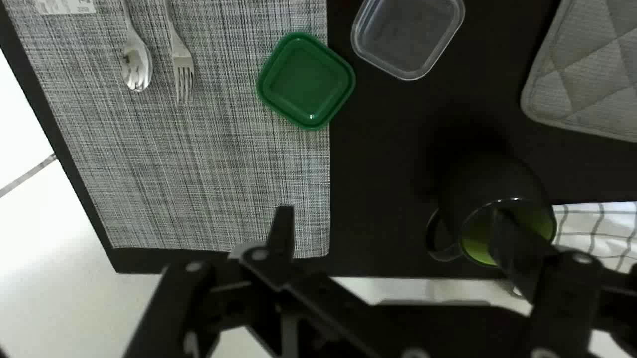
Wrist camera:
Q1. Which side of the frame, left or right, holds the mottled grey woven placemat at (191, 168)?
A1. left

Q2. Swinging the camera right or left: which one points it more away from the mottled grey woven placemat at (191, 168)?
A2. right

